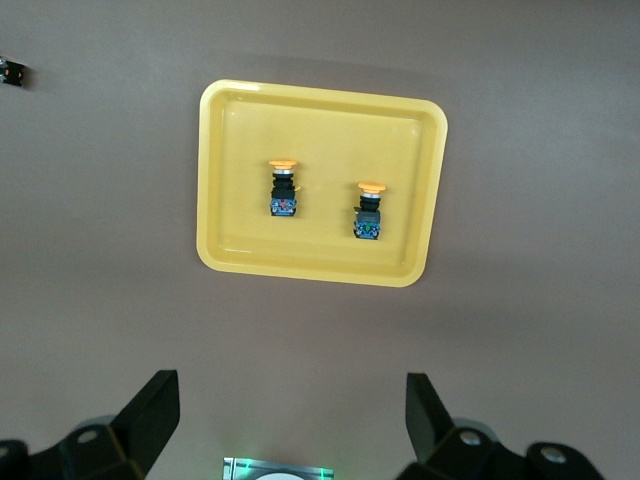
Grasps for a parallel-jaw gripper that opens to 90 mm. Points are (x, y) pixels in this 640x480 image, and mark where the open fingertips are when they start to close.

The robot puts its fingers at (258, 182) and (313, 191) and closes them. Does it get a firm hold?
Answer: Yes

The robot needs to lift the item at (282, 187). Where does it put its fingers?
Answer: [[281, 156], [287, 218]]

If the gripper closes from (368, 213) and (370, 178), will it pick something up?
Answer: No

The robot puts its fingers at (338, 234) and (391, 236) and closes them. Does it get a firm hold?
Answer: Yes

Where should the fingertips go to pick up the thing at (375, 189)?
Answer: [[348, 208], [385, 211]]

